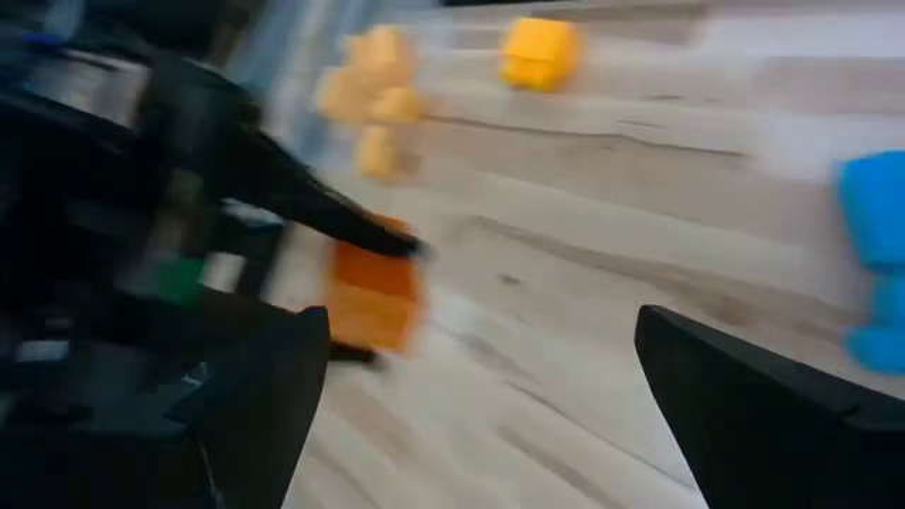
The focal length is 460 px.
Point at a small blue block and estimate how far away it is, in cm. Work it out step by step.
Location: (871, 178)
Endpoints: (871, 156), (871, 267)
Span in the image = 267 - 156 = 111 px
True span ≈ 6.4 cm
Distance from the camera = focal length · true span / span in the image = 460 · 6.4 / 111 = 26.5 cm
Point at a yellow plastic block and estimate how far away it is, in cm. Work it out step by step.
Location: (542, 44)
Endpoints: (501, 49), (576, 59)
Span in the image = √((576 - 501)² + (59 - 49)²) = 76 px
True span ≈ 7.2 cm
Distance from the camera = focal length · true span / span in the image = 460 · 7.2 / 76 = 43.6 cm
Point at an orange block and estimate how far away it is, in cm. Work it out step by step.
Location: (375, 282)
Endpoints: (327, 291), (422, 304)
Span in the image = √((422 - 327)² + (304 - 291)²) = 96 px
True span ≈ 2.9 cm
Distance from the camera = focal length · true span / span in the image = 460 · 2.9 / 96 = 13.9 cm
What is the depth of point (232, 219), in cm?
62.9
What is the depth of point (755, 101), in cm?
33.0
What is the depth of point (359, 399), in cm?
50.9
